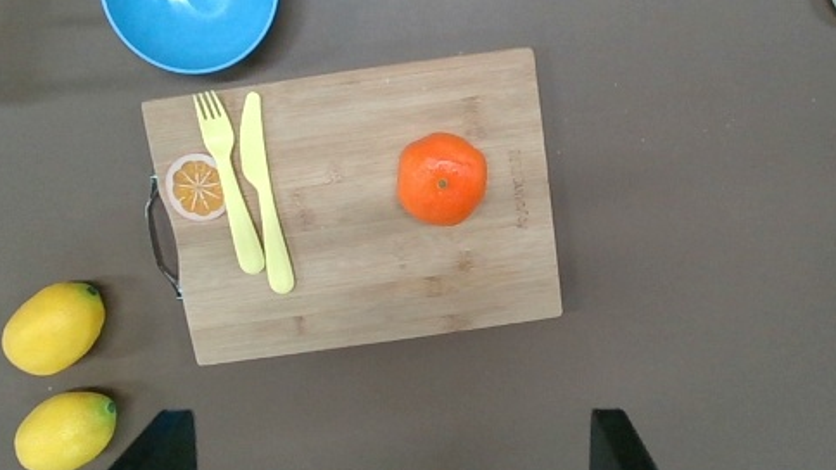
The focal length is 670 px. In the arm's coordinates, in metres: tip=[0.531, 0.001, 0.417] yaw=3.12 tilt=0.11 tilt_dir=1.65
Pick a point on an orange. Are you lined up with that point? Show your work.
Orange: at (441, 168)
Spot straight below the gripper: (418, 160)
Gap right in the picture ≈ 0.017 m
Gap up in the picture ≈ -0.006 m
Picture right, in the arm's axes = (cos(yaw), sin(yaw)) = (cos(3.12), sin(3.12)) = (-1.000, 0.022)
Picture up, in the arm's axes = (-sin(yaw), cos(yaw)) = (-0.022, -1.000)
Move = gap right × picture right + gap up × picture up = 0.017 × (-1.000, 0.022) + (-0.006) × (-0.022, -1.000) = (-0.017, 0.006) m
Goal = tip + move = (0.531, 0.001) + (-0.017, 0.006) = (0.514, 0.007) m
Length of the move = √((-0.017)² + 0.006²) = 0.018 m
Lined up (within 0.02 m)? 0.018 < 0.02, so yes
